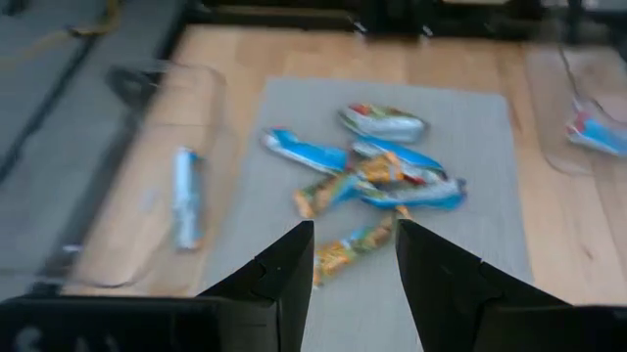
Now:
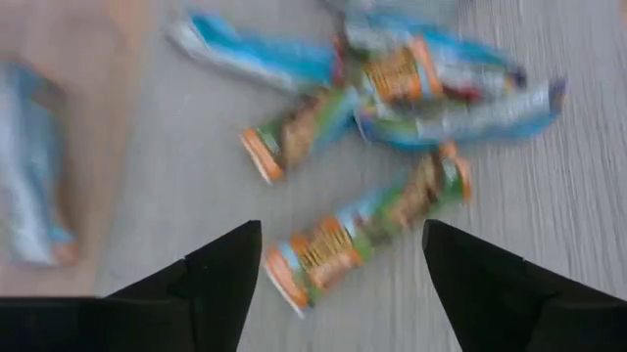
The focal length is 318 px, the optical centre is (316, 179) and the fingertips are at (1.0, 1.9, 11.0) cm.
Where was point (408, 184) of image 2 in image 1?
[377, 225]
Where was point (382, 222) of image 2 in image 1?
[363, 242]
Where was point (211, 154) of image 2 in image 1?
[276, 203]
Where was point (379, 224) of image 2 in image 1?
[361, 243]
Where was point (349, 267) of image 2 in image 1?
[344, 265]
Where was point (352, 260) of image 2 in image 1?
[345, 261]
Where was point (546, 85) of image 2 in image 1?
[456, 179]
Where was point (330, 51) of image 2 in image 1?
[344, 153]
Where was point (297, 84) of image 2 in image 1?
[326, 169]
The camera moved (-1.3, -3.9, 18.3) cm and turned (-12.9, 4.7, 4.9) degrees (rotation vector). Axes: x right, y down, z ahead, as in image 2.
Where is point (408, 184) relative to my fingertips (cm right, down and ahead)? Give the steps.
Match in image 1: (377, 225)
Lens distortion: small
With the camera's turn undone = (377, 225) rotated by (12.9, -4.7, -4.9) degrees = (351, 149)
Parallax in x = 351 - 408 = -57 px
Pixels from centre = 351 - 316 = 35 px
Depth = (focal length * move right - pixels from centre * move ahead) / parallax = (318 * (-1.3) - 35 * 18.3) / (-57) = (-413.4 - 640.5) / (-57) = -1053.9 / (-57) = 18.5 cm
Right of the camera = (x - centre x) * depth / focal length = (408 - 316) * 18.5 / 318 = 5.4 cm
Down from the camera = (y - centre y) * depth / focal length = (184 - 179) * 18.5 / 318 = 0.3 cm
Offset = (right, down, depth) - fingertips = (5.4, 0.3, 18.5) - (1.0, 1.9, 11.0) = (4.4, -1.6, 7.5) cm
If I closed now, would that point be between the fingertips? no
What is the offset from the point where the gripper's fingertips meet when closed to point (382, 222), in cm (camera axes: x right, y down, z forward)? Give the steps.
Match in image 1: (363, 242)
Lens distortion: small
With the camera's turn undone = (363, 242) rotated by (12.9, -4.7, -4.9) degrees = (338, 166)
Parallax in y = 166 - 222 = -56 px
Pixels from centre = 166 - 179 = -13 px
Depth = (focal length * move down - pixels from centre * move ahead) / parallax = (318 * (-3.9) - (-13) * 18.3) / (-56) = (-1240.2 - (-237.9)) / (-56) = -1002.3 / (-56) = 17.9 cm
Right of the camera = (x - centre x) * depth / focal length = (382 - 316) * 17.9 / 318 = 3.7 cm
Down from the camera = (y - centre y) * depth / focal length = (222 - 179) * 17.9 / 318 = 2.4 cm
Offset = (right, down, depth) - fingertips = (3.7, 2.4, 17.9) - (1.0, 1.9, 11.0) = (2.7, 0.5, 6.9) cm
If I closed now, would that point be between the fingertips? no
